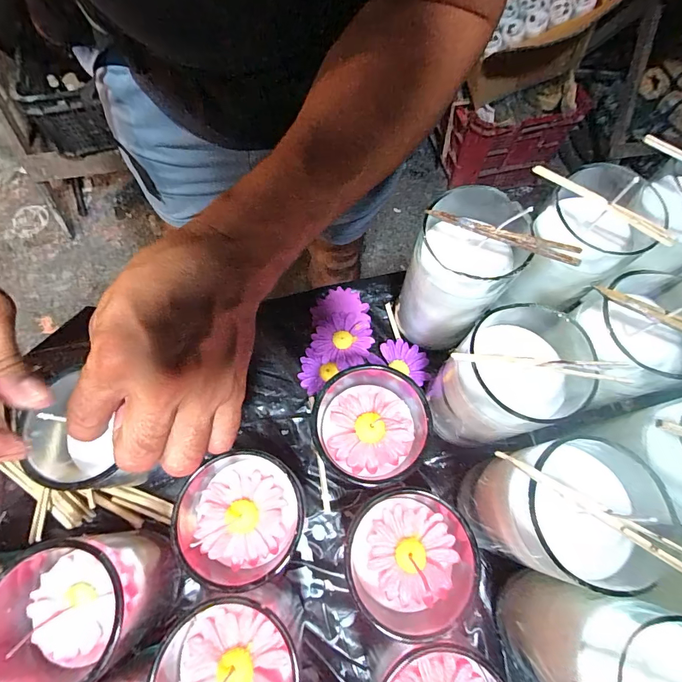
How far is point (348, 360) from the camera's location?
31.8cm

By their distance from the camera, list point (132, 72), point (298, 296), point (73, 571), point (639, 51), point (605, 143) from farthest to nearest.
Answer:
point (605, 143)
point (639, 51)
point (132, 72)
point (298, 296)
point (73, 571)

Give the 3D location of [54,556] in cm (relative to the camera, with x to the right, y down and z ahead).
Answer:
(-17.3, 13.0, 23.4)

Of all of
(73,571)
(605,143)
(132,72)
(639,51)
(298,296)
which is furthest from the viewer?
(605,143)

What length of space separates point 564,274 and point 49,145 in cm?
167.2

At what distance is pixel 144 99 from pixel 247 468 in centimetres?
41.9

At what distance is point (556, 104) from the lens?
3.431 feet

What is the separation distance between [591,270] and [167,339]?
0.257 metres

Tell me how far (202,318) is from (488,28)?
254mm

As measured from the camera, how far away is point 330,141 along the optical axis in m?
0.236

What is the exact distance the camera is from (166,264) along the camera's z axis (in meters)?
0.202

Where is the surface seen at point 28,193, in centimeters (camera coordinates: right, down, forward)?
(-103.1, -48.7, 128.0)

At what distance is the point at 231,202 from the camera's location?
22.3cm

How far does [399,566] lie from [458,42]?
31.9 cm

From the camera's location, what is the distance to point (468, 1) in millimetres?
227

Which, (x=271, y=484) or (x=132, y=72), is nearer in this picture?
(x=271, y=484)

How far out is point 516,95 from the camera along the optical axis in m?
1.036

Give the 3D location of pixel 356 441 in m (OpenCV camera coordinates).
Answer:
(0.010, 0.064, 0.248)

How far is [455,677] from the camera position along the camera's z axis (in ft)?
0.670

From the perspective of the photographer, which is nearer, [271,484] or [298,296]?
[271,484]

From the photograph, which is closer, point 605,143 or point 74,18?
point 74,18

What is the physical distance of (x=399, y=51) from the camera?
234mm

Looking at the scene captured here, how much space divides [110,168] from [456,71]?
3.967 ft
